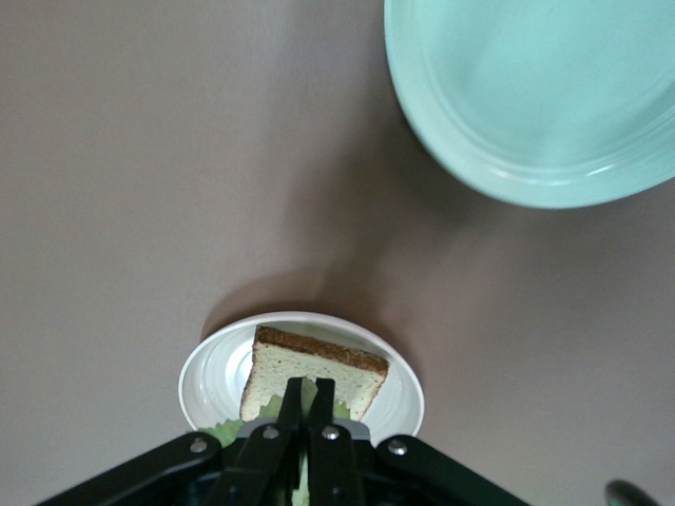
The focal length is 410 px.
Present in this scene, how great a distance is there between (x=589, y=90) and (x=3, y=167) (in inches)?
13.90

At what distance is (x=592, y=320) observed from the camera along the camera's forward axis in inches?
11.85

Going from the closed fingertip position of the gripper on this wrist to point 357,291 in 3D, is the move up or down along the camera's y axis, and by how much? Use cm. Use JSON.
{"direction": "up", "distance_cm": 3.3}

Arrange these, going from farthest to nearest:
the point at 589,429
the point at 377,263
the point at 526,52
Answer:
the point at 589,429 > the point at 377,263 > the point at 526,52

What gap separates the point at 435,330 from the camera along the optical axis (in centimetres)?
31.3

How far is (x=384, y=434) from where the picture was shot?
361 millimetres

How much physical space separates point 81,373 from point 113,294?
0.107 metres

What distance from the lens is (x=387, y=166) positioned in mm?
247

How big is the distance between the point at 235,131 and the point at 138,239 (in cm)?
11.0

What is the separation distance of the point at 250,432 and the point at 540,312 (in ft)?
0.814

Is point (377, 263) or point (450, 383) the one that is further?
point (450, 383)

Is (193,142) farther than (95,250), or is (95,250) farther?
(95,250)

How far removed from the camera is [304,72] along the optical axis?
0.223m

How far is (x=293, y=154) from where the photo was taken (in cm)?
24.8

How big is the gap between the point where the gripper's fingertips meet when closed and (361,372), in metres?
0.160

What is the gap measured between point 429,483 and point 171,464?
0.211 feet

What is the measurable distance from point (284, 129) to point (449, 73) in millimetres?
96

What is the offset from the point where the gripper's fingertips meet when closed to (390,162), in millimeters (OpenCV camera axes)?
(41, -115, 82)

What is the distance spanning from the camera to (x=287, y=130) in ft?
0.788

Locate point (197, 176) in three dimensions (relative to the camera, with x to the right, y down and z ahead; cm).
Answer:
(-9.0, -5.0, 25.8)

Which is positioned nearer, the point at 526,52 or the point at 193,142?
the point at 526,52

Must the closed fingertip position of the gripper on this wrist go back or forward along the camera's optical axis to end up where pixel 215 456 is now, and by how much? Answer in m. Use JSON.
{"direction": "back", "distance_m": 0.055}

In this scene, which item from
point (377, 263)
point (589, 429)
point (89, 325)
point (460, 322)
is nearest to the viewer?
point (377, 263)

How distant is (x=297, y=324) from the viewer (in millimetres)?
302

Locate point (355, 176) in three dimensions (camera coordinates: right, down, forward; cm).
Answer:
(1.0, -4.8, 25.2)

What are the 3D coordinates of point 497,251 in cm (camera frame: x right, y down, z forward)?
(10.6, -0.2, 27.4)

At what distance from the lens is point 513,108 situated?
217 mm
